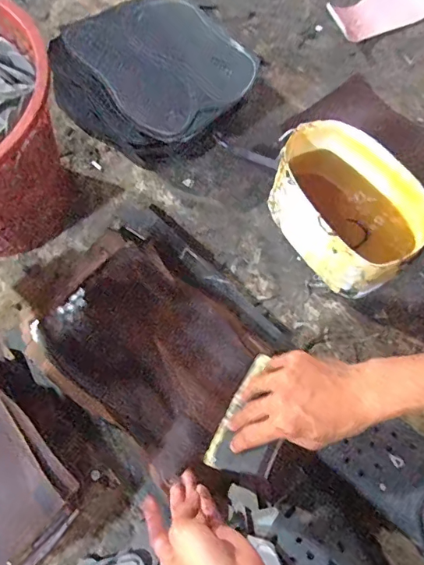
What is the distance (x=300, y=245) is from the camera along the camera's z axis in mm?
606

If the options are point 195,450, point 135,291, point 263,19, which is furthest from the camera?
point 263,19

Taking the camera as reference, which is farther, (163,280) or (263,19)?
(263,19)

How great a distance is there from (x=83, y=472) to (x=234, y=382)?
217mm

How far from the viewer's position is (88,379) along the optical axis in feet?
1.788

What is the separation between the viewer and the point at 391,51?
75.8 centimetres

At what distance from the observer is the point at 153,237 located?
2.095 ft

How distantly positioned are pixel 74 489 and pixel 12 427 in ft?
0.268

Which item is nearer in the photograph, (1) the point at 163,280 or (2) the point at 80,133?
(1) the point at 163,280

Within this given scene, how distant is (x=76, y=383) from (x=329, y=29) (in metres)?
0.682

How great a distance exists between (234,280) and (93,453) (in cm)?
29.0

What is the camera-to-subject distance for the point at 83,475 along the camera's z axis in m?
0.548

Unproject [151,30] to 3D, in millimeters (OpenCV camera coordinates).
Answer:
(-89, -369, 679)

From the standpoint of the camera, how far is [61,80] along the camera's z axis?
713 millimetres

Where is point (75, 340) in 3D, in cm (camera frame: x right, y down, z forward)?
(-16.9, 7.3, 56.1)

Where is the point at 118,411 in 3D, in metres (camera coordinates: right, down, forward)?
(-0.111, 0.154, 0.533)

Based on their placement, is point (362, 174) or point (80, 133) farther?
point (80, 133)

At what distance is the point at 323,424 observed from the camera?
41.8 centimetres

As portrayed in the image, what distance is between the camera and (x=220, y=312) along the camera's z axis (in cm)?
59.1

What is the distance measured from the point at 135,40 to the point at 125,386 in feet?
1.650

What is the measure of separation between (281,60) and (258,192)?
249mm

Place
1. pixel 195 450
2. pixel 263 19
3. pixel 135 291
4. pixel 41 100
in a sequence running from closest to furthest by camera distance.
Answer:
pixel 41 100 < pixel 195 450 < pixel 135 291 < pixel 263 19

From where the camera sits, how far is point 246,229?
66.3 cm
